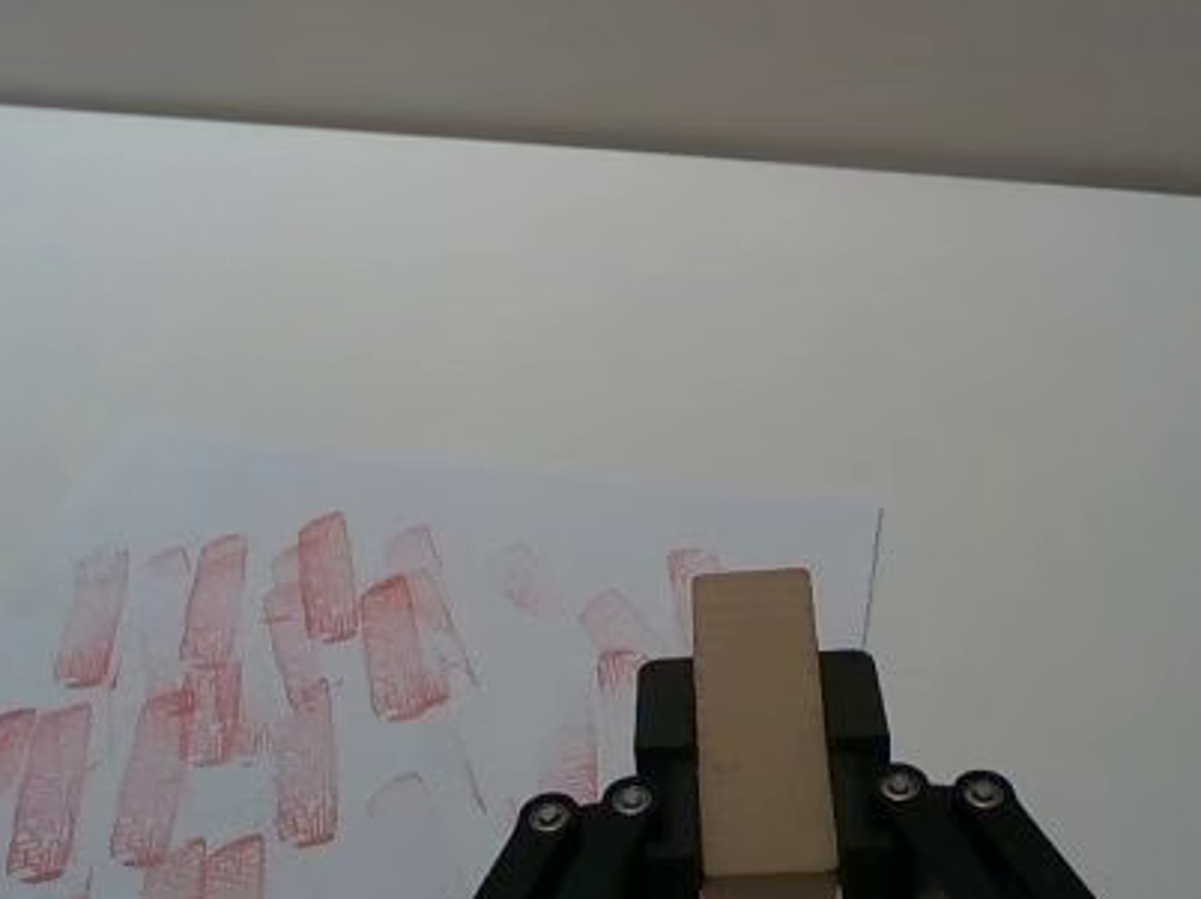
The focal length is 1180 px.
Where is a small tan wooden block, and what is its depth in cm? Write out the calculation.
Location: (757, 751)
Edges: (693, 754), (831, 748)
Size in pixels = √((831 − 693)² + (754 − 748)²) = 138 px
True size ≈ 1.8 cm
Depth = focal length × true size / size in pixels = 1180 × 1.8 / 138 = 15.4 cm
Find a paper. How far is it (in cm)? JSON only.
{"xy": [491, 748], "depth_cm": 25.0}
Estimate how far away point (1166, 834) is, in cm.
22.8
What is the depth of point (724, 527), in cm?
28.5
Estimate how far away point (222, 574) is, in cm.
28.6
